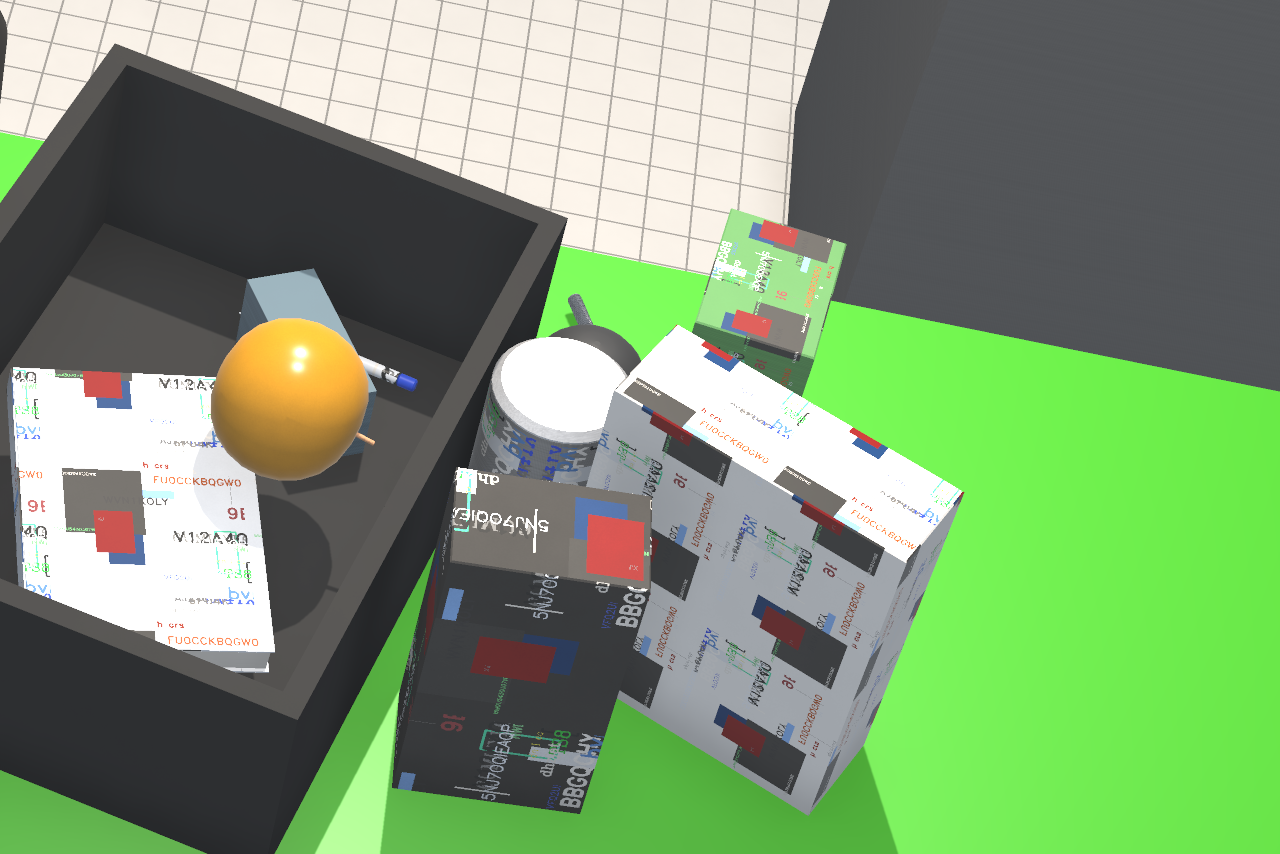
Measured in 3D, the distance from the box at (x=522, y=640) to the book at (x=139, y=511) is 0.23 m.
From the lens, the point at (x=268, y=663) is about 1.88 m away.
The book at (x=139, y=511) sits 1.87 m from the camera.
